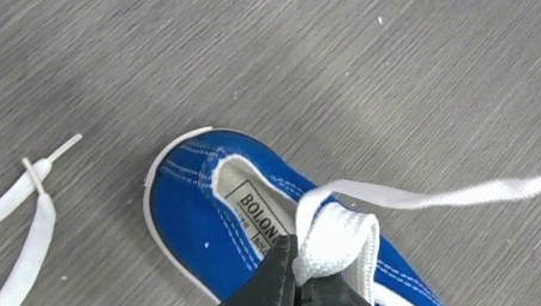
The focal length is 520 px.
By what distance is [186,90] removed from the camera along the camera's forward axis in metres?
0.256

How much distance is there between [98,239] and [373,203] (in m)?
0.142

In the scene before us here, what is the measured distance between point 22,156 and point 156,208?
6.6 cm

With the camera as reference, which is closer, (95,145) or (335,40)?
(95,145)

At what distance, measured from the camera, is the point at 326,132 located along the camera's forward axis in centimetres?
27.8

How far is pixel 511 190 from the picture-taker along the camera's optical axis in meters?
0.311

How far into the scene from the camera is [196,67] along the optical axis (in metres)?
0.258

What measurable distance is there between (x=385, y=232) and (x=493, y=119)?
0.100 metres

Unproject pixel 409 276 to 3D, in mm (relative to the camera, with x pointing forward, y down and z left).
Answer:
(227, 56, -63)

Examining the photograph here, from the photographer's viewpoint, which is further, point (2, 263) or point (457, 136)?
point (457, 136)

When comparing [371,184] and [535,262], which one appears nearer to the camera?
[371,184]

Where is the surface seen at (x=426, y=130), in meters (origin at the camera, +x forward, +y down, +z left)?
(0.296, -0.013, -0.091)

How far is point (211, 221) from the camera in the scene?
197mm

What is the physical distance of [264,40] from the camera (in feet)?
0.883

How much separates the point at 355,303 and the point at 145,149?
0.179m

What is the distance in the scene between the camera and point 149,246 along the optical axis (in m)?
0.249

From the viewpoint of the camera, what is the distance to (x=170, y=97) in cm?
25.4
